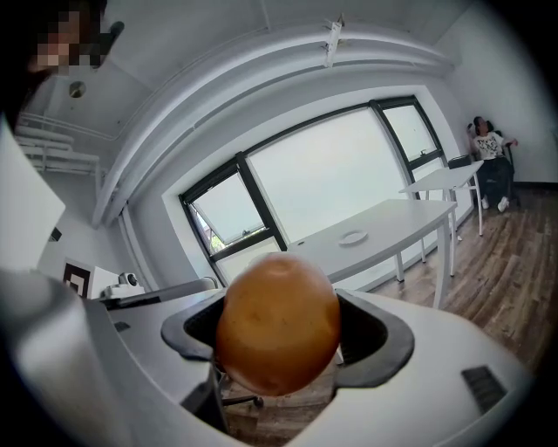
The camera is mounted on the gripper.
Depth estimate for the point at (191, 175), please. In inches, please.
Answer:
Somewhere near 46.0in.
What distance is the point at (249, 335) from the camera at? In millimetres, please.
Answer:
It's 62mm away.
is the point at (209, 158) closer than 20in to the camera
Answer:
no
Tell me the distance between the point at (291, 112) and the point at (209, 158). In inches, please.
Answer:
It's about 33.2in.
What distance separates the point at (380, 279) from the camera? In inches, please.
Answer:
Looks like 40.7in.
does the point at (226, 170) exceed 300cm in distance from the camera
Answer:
no
